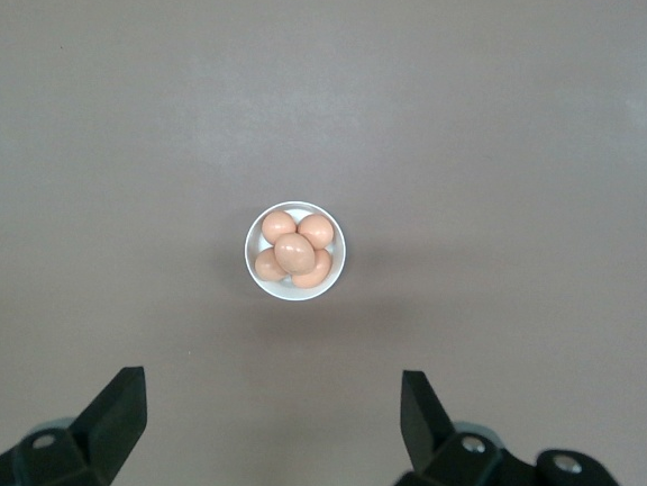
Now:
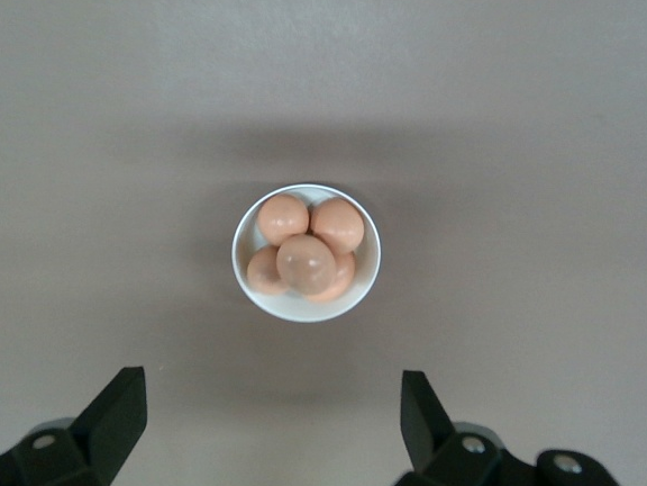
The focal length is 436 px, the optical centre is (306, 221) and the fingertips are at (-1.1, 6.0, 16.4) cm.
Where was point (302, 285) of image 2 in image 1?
[292, 267]
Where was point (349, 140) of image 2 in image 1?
[323, 176]
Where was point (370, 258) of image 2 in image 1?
[339, 252]
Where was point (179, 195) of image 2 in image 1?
[207, 215]
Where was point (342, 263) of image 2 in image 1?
[320, 258]
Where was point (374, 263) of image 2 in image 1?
[342, 256]
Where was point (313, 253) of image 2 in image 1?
[299, 244]
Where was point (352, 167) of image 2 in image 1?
[326, 194]
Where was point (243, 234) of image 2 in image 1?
[252, 238]
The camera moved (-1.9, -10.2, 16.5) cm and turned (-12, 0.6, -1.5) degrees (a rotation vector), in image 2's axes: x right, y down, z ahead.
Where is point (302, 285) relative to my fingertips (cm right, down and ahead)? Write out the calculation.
Match in image 1: (292, 267)
Lens distortion: small
With the camera's turn undone = (292, 267) rotated by (12, -0.6, 1.5) degrees = (287, 175)
Disparity in y = 175 − 285 = -110 px
Pixels from centre = 175 − 221 = -46 px
Depth = (focal length × move down − pixels from centre × move ahead) ÷ disparity = (436 × (-10.2) − (-46) × 16.5) ÷ (-110) = (-4447.2 − (-759)) ÷ (-110) = -3688.2 ÷ (-110) = 33.5 cm
Right of the camera = (x − centre x) × depth ÷ focal length = (302 − 306) × 33.5 ÷ 436 = -0.3 cm
Down from the camera = (y − centre y) × depth ÷ focal length = (285 − 221) × 33.5 ÷ 436 = 4.9 cm
From the fingertips = (right, down, depth) − fingertips = (-0.3, 4.9, 33.5) − (-1.1, 6.0, 16.4) = (0.8, -1.1, 17.1) cm
Between the fingers? no
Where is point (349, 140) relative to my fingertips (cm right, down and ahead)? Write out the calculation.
Match in image 1: (323, 176)
Lens distortion: small
With the camera's turn undone = (323, 176) rotated by (12, -0.6, 1.5) degrees = (322, 81)
Disparity in y = 81 − 140 = -59 px
Pixels from centre = 81 − 221 = -140 px
Depth = (focal length × move down − pixels from centre × move ahead) ÷ disparity = (436 × (-10.2) − (-140) × 16.5) ÷ (-59) = (-4447.2 − (-2310)) ÷ (-59) = -2137.2 ÷ (-59) = 36.2 cm
Right of the camera = (x − centre x) × depth ÷ focal length = (349 − 306) × 36.2 ÷ 436 = 3.6 cm
Down from the camera = (y − centre y) × depth ÷ focal length = (140 − 221) × 36.2 ÷ 436 = -6.7 cm
From the fingertips = (right, down, depth) − fingertips = (3.6, -6.7, 36.2) − (-1.1, 6.0, 16.4) = (4.7, -12.7, 19.8) cm
Between the fingers? no
